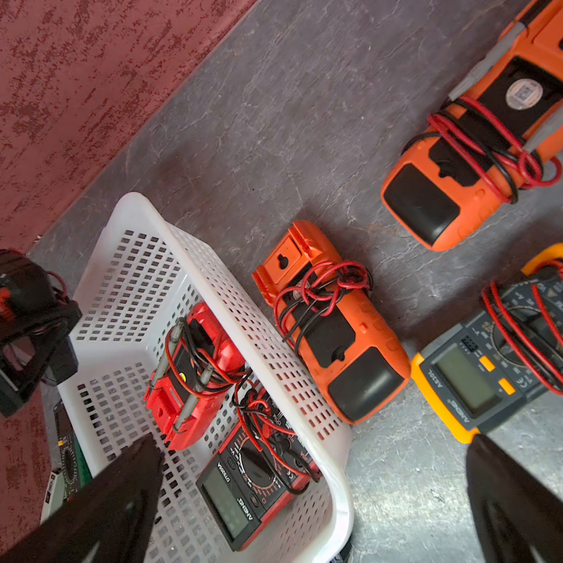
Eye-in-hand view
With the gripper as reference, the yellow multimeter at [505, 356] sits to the right.
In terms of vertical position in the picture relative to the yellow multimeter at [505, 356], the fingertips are further down.
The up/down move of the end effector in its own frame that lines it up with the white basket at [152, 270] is 3 inches down.
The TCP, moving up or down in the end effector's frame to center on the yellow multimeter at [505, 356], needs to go 2 inches down.
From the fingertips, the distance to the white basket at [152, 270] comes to 14 inches.
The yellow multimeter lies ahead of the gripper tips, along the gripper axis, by 4 inches.
